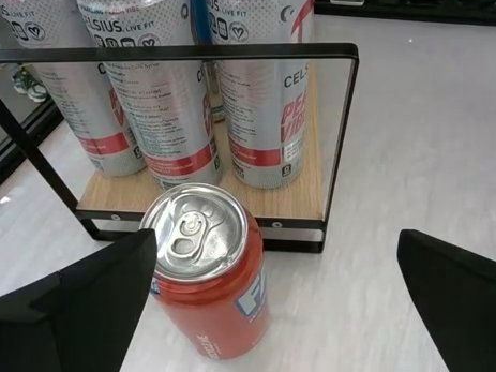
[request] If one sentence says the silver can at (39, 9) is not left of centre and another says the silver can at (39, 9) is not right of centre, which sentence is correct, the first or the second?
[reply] The second.
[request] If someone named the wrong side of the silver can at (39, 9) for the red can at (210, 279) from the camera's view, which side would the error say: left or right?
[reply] Left.
